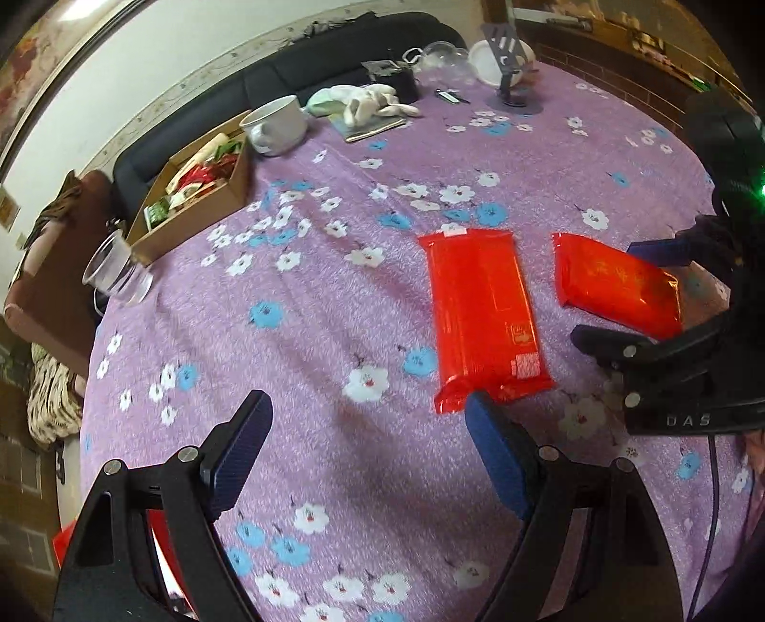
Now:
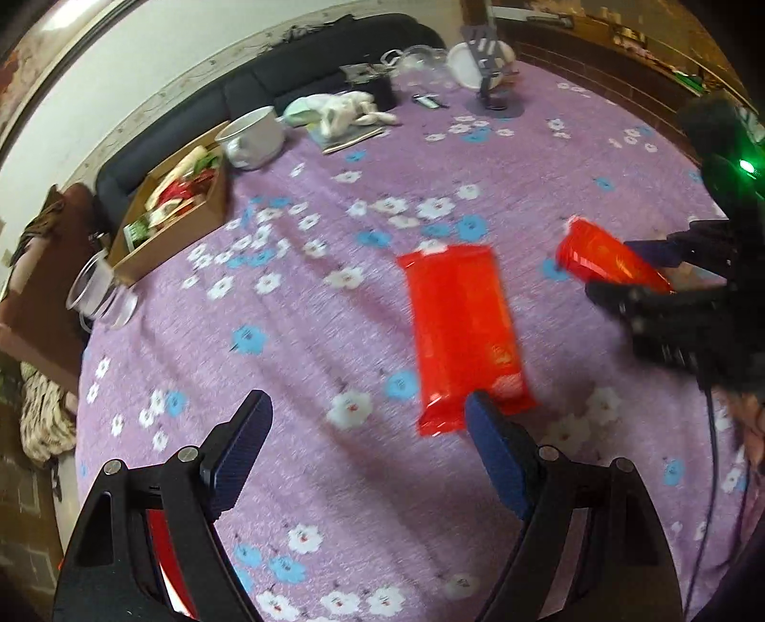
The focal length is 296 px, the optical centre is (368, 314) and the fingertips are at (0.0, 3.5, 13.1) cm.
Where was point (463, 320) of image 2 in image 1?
[483, 301]
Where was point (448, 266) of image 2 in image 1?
[468, 248]
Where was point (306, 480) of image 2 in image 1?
[317, 455]
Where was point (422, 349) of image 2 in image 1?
[441, 327]
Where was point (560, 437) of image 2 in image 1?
[577, 420]
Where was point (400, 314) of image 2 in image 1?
[420, 292]
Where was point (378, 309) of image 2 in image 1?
[398, 287]
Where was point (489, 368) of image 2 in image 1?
[508, 346]
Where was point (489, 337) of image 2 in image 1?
[509, 317]
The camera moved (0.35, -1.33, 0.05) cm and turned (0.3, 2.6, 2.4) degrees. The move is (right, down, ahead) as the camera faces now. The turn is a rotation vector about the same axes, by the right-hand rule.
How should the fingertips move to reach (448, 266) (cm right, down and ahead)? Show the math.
Match in image 1: (468, 248)
Lens distortion: too large to triangulate
Estimated depth ≈ 17.6 cm
Right of the camera ≈ 4.9 cm
Down from the camera ≈ -2.9 cm
From the fingertips = (right, down, depth) - fingertips = (4.9, -2.9, 17.6) - (0.0, 3.5, 13.1) = (4.9, -6.4, 4.5) cm
Would the fingertips close on that exact spot? no
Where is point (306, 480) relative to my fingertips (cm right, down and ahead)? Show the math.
Match in image 1: (317, 455)
Lens distortion: too large to triangulate
Estimated depth ≈ 14.4 cm
Right of the camera ≈ -3.4 cm
Down from the camera ≈ 9.3 cm
From the fingertips = (right, down, depth) - fingertips = (-3.4, 9.3, 14.4) - (0.0, 3.5, 13.1) = (-3.4, 5.8, 1.3) cm
Would the fingertips close on that exact spot? no
